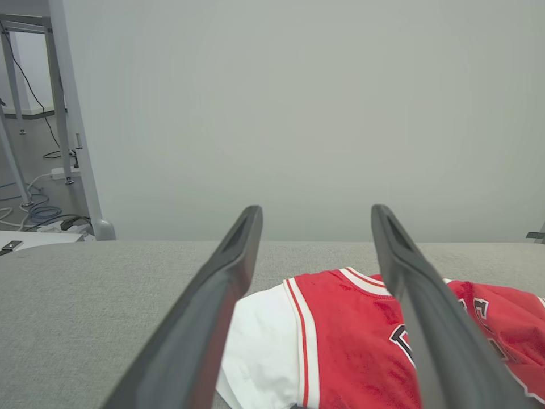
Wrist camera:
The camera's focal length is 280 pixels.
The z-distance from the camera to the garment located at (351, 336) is 26.7 cm.
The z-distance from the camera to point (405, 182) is 65.3 cm.
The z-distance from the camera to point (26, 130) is 232.8 cm.
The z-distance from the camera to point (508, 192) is 65.4 cm.
